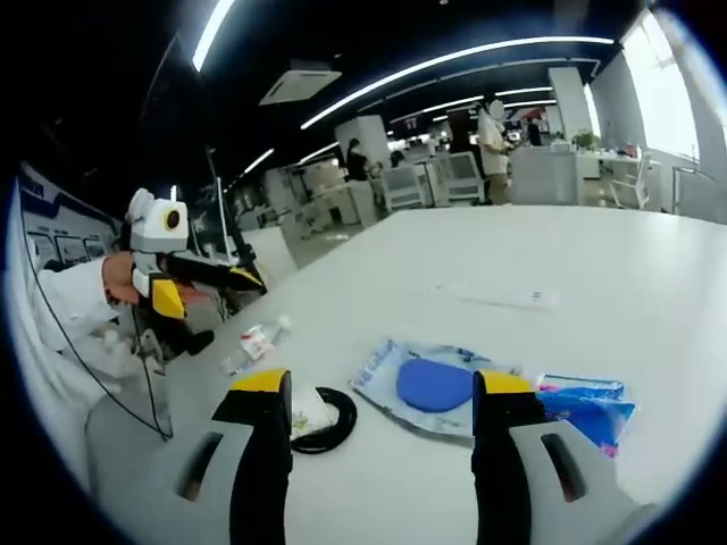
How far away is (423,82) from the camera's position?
13.415 ft

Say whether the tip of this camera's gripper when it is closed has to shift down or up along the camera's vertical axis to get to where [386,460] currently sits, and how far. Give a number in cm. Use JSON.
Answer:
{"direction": "down", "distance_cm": 15.5}

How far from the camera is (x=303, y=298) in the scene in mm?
611

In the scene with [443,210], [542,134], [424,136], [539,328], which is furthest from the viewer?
[542,134]

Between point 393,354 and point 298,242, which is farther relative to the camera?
point 298,242

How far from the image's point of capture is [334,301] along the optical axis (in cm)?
54.8

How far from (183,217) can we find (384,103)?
613.4 centimetres

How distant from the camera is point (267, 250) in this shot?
196.3 cm

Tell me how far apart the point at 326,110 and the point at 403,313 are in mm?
5105

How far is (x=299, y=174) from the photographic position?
515.2 cm

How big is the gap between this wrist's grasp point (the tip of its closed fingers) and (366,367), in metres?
0.211

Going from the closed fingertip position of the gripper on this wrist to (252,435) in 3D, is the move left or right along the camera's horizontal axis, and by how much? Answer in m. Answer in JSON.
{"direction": "left", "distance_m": 0.052}

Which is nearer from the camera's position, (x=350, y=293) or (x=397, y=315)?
(x=397, y=315)

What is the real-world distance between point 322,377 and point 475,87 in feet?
19.635

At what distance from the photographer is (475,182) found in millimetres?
2310

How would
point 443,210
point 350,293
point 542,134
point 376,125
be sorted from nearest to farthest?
1. point 350,293
2. point 443,210
3. point 542,134
4. point 376,125

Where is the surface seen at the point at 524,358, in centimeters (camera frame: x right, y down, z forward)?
(19.5, 12.3, 25.6)

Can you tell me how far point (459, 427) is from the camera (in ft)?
0.638

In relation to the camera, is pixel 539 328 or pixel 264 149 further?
pixel 264 149

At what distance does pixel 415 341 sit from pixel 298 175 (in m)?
5.591

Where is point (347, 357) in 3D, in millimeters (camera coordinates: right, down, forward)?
(-47, 150, 369)

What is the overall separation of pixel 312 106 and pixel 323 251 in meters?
3.015

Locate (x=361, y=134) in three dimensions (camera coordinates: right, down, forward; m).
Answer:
(-0.329, -3.045, 5.047)

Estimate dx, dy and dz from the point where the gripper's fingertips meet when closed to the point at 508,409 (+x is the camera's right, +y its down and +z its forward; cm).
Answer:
(3.6, -0.4, -6.3)

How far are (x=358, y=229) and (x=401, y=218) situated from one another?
9.776 ft

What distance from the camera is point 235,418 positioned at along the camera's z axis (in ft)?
0.203

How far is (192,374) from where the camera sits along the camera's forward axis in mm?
400
